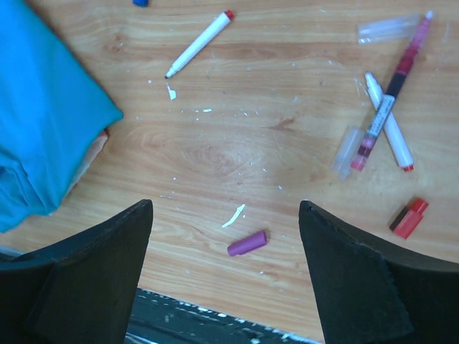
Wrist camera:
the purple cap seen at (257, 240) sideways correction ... Right: 1.3 inches
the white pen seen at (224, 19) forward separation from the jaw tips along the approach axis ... 6.9 inches
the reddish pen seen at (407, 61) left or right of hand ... Right
